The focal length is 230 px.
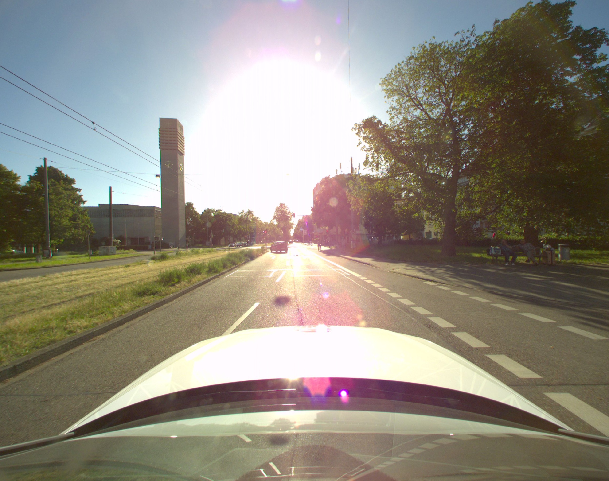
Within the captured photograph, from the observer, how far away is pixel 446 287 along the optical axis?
6883mm

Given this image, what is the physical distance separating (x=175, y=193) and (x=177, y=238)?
1379 centimetres

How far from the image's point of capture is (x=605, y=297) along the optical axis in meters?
5.60

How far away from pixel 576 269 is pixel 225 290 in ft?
42.9

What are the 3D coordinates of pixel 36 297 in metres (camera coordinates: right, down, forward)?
(-7.32, 1.56, 6.13)

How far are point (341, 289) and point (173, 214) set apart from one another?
76973 millimetres

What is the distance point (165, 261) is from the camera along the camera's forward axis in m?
17.1

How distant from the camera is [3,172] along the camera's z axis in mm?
40380

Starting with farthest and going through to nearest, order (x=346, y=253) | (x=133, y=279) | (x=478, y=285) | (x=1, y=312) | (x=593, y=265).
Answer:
(x=346, y=253) > (x=593, y=265) > (x=133, y=279) > (x=478, y=285) > (x=1, y=312)

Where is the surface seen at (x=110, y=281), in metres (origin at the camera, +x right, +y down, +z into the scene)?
(-7.14, 1.51, 8.20)

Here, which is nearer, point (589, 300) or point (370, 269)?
point (589, 300)

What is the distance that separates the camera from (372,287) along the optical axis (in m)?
6.97

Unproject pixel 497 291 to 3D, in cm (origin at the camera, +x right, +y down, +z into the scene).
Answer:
(532, 145, 643)

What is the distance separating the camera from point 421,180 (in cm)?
1261

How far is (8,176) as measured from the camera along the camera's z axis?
1603 inches

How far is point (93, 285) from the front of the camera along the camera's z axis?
24.7ft

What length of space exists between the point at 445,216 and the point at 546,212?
14.8ft

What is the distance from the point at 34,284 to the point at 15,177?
55446 mm

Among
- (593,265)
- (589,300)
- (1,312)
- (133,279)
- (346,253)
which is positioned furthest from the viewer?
(346,253)

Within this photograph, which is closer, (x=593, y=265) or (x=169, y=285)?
(x=169, y=285)

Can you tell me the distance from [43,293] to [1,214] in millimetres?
48347

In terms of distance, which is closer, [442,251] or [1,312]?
[1,312]

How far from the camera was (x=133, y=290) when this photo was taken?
6.38 metres
